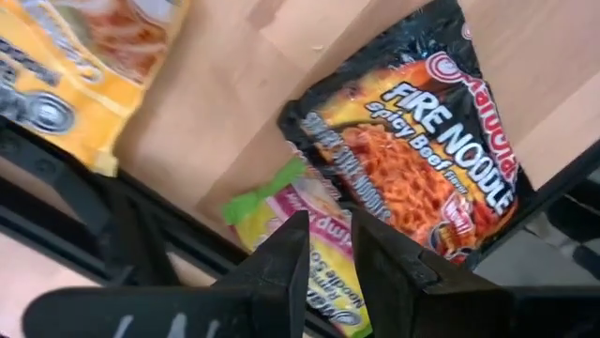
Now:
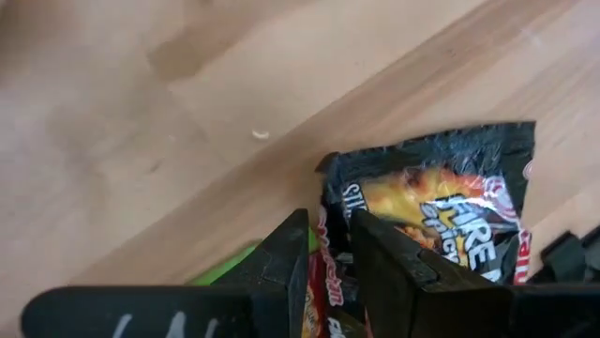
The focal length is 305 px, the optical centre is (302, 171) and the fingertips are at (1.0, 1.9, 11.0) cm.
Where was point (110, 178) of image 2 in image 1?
[241, 94]
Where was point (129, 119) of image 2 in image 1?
[244, 57]
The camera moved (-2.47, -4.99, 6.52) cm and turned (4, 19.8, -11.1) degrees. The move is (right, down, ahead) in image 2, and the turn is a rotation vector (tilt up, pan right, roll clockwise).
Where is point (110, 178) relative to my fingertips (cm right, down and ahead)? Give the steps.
Match in image 1: (241, 94)
Lens distortion: small
Corrected for the turn = (241, 94) rotated by (-4, -19.8, 11.1) degrees = (138, 85)
Parallax in y = 85 - 178 = -93 px
Pixels from centre = 85 - 171 = -86 px
Depth = (focal length · move down - pixels from centre · move ahead) / parallax = (305 · (-4.99) - (-86) · 6.52) / (-93) = (-1521.95 - (-560.72)) / (-93) = -961.23 / (-93) = 10.3 cm
Right of the camera = (x - centre x) · depth / focal length = (110 - 302) · 10.3 / 305 = -6.5 cm
Down from the camera = (y - centre y) · depth / focal length = (178 - 171) · 10.3 / 305 = 0.2 cm
Offset = (right, down, depth) - fingertips = (-6.5, 0.2, 10.3) - (1.0, 1.9, 11.0) = (-7.5, -1.7, -0.7) cm
If I closed now, would that point be between the fingertips? no
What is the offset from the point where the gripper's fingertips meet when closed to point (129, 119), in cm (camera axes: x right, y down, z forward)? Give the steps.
Match in image 1: (244, 57)
Lens distortion: small
Corrected for the turn = (244, 57) rotated by (-4, -19.8, 11.1) degrees = (151, 48)
Parallax in y = 48 - 119 = -71 px
Pixels from centre = 48 - 171 = -123 px
Depth = (focal length · move down - pixels from centre · move ahead) / parallax = (305 · (-4.99) - (-123) · 6.52) / (-71) = (-1521.95 - (-801.96)) / (-71) = -719.99 / (-71) = 10.1 cm
Right of the camera = (x - centre x) · depth / focal length = (129 - 302) · 10.1 / 305 = -5.7 cm
Down from the camera = (y - centre y) · depth / focal length = (119 - 171) · 10.1 / 305 = -1.7 cm
Offset = (right, down, depth) - fingertips = (-5.7, -1.7, 10.1) - (1.0, 1.9, 11.0) = (-6.7, -3.6, -0.9) cm
If I closed now, would that point be between the fingertips? no
